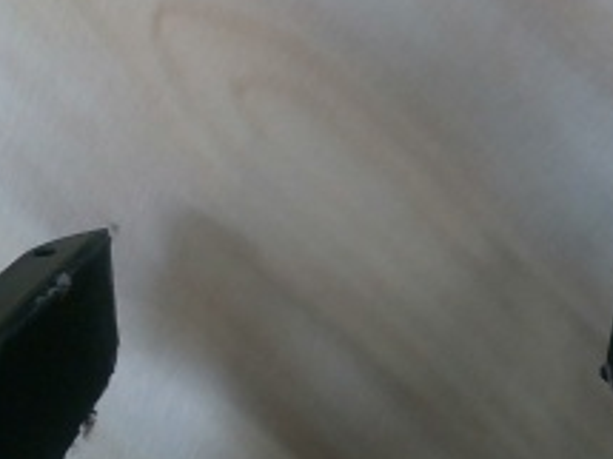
By my estimate, the point at (366, 178) is 4.6 inches from the camera.
The real-world distance between the point at (323, 320) and the point at (232, 258) is approximately 0.8 inches.
Measured in 3D, the distance from the point at (366, 178) to the point at (349, 386) is 1.6 inches.
The segment joining the point at (277, 255) and the point at (84, 84) has a length of 2.0 inches.
The distance between the camera and the point at (84, 84) comes out to 4.7 inches.
